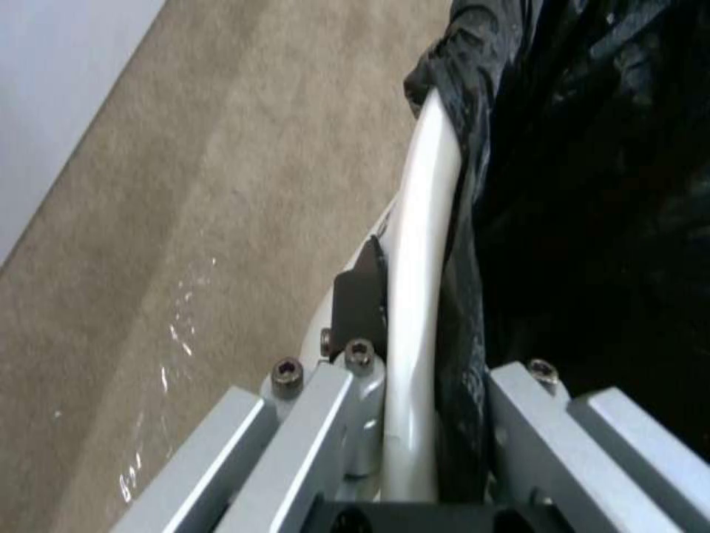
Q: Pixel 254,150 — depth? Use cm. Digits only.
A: 61.4
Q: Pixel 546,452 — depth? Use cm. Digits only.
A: 7.1
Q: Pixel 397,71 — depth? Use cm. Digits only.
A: 83.9
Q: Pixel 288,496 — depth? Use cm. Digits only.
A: 6.3
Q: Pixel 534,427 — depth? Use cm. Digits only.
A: 7.5
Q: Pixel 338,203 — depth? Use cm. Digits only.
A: 65.6
